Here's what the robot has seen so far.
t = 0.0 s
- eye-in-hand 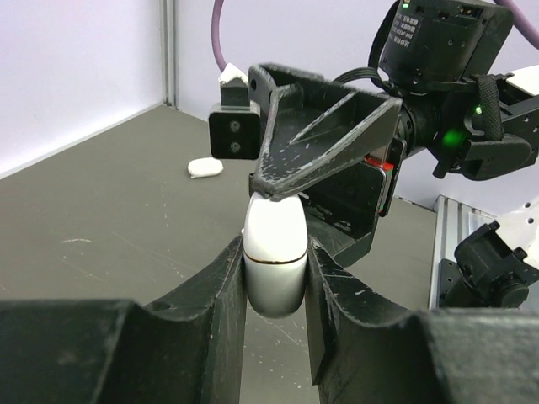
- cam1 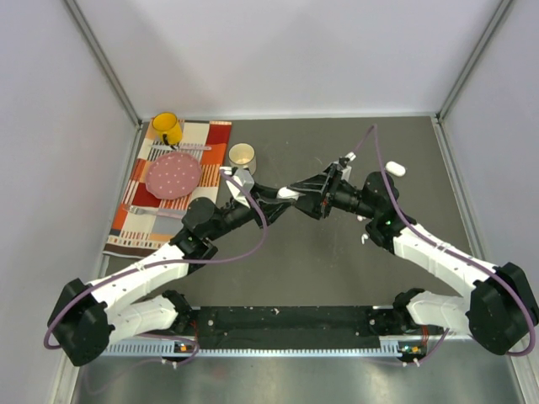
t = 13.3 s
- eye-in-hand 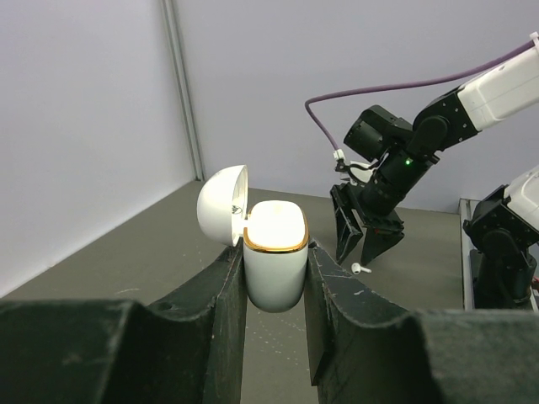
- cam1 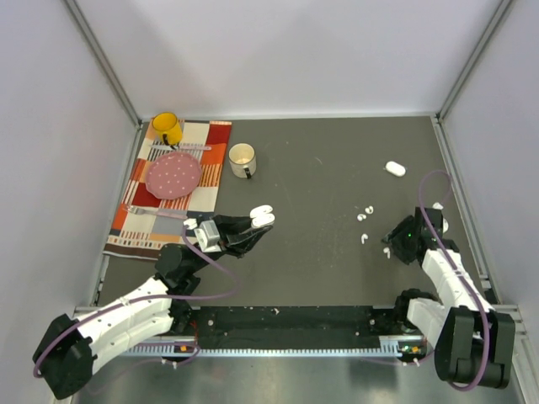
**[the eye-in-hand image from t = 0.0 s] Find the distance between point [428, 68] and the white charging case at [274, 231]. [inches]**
Taking depth into account, point [428, 68] and the white charging case at [274, 231] are 6.7 in apart.

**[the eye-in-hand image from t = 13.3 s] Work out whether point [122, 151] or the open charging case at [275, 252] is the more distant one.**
Out of point [122, 151] and the open charging case at [275, 252], the one further from the camera is point [122, 151].

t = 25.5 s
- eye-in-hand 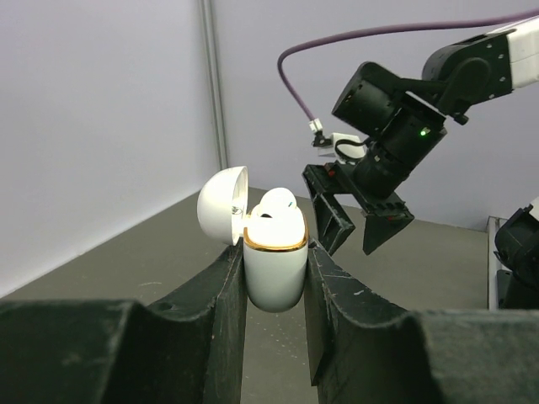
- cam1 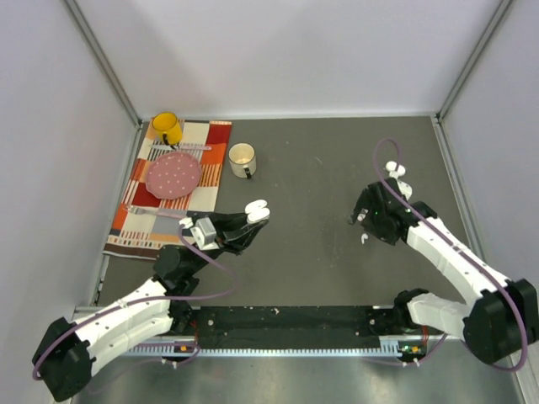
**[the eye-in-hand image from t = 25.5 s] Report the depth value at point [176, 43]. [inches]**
The estimated depth of point [176, 43] from the camera is 31.8 in.

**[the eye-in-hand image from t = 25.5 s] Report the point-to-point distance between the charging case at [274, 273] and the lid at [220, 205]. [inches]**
The distance separating the charging case at [274, 273] and the lid at [220, 205] is roughly 1.2 in.

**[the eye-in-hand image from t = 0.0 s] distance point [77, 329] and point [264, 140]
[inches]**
In the real scene, point [77, 329] and point [264, 140] are separated by 4.8 in, point to point.

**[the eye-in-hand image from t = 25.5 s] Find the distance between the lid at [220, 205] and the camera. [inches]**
The lid at [220, 205] has a depth from the camera of 4.6 in.

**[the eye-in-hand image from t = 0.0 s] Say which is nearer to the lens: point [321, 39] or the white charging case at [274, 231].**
Checking point [321, 39] against the white charging case at [274, 231], the one with less depth is the white charging case at [274, 231].

